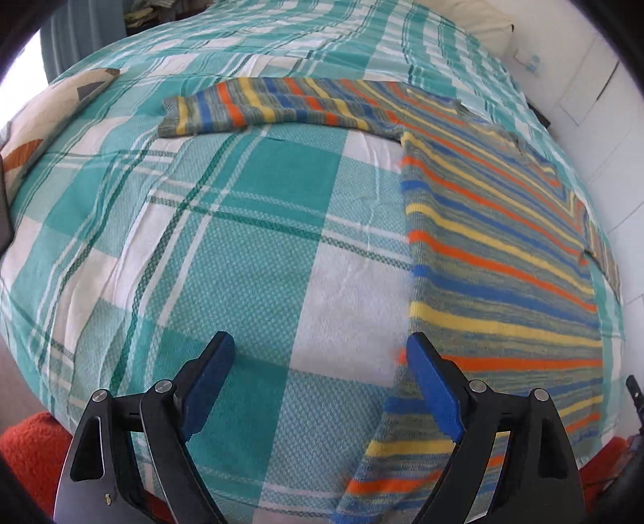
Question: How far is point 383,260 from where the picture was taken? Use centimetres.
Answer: roughly 15.6 cm

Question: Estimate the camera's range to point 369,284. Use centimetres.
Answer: roughly 14.7 cm

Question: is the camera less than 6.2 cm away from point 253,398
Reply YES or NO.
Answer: NO

